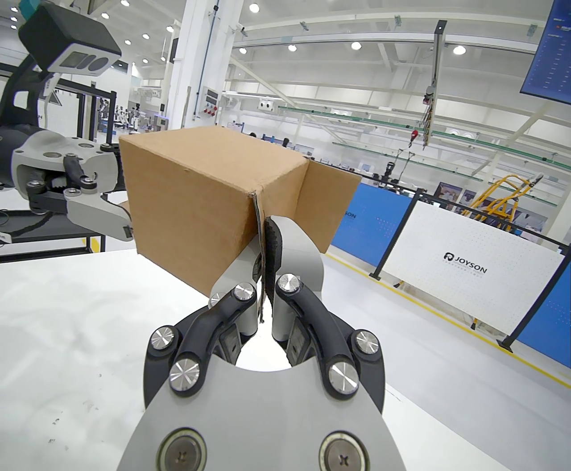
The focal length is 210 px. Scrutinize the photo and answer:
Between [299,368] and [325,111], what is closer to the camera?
[299,368]

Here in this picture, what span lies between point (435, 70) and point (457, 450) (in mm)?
4485

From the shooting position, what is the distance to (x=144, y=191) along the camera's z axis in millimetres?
113

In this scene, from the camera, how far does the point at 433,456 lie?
28.9 cm

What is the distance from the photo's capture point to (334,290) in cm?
201.9

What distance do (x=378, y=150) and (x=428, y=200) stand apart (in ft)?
10.364

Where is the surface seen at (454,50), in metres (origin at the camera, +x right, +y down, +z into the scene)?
(2.897, -2.824, 3.170)

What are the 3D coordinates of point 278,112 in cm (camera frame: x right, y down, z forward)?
(12.9, -302.2, 568.9)

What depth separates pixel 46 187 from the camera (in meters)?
0.155

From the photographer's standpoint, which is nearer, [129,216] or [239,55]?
[129,216]

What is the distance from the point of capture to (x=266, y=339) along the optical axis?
419 millimetres

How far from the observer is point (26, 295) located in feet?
1.148

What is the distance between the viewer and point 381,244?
2550mm

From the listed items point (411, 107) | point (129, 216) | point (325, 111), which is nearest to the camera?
point (129, 216)

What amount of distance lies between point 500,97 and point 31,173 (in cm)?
593.2

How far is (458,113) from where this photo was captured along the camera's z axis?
4.230 metres

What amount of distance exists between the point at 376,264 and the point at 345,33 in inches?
156.28

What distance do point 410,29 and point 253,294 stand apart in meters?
4.765

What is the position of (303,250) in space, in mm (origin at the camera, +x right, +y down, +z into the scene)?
(12, 9, 91)

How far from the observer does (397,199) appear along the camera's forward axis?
7.887 ft

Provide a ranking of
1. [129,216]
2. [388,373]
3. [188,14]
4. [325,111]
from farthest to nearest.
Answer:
[325,111]
[188,14]
[388,373]
[129,216]

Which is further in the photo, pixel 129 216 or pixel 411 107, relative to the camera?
pixel 411 107

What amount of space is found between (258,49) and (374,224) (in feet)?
18.177
